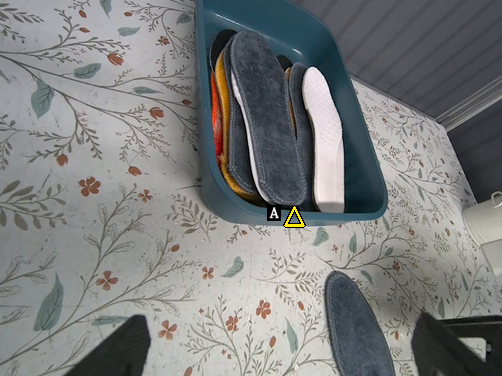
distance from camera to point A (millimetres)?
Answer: 251
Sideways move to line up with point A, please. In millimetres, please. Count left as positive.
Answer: -14
